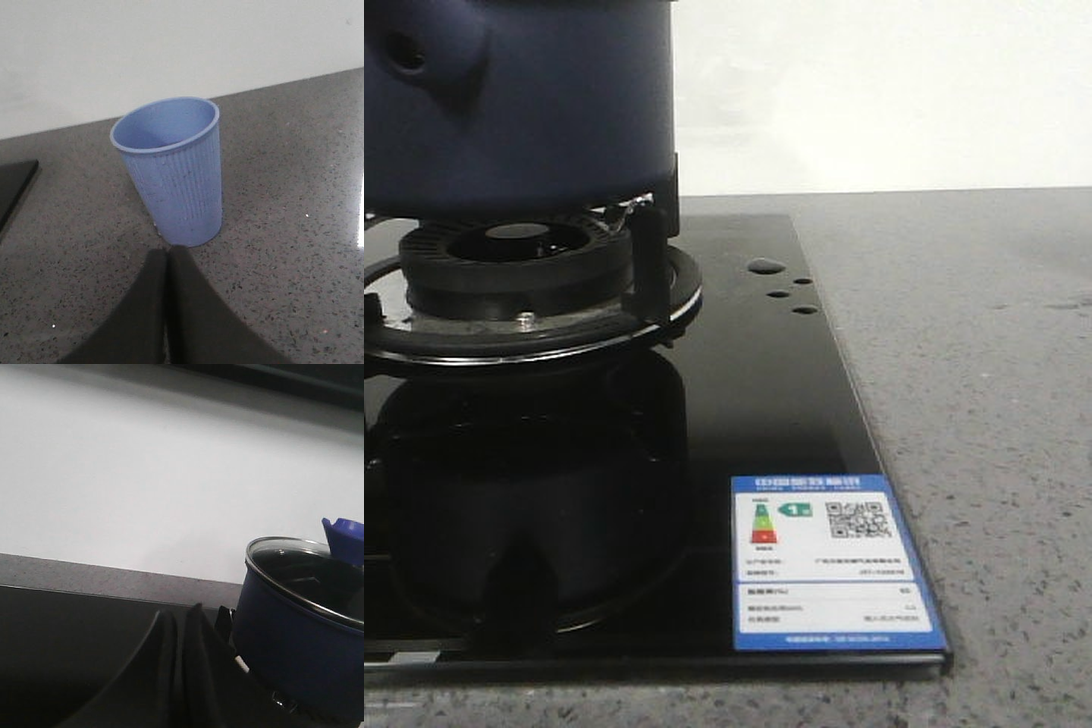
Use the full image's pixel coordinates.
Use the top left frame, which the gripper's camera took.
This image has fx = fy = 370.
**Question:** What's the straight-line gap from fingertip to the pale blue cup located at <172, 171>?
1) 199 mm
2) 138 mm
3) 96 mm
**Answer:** 2

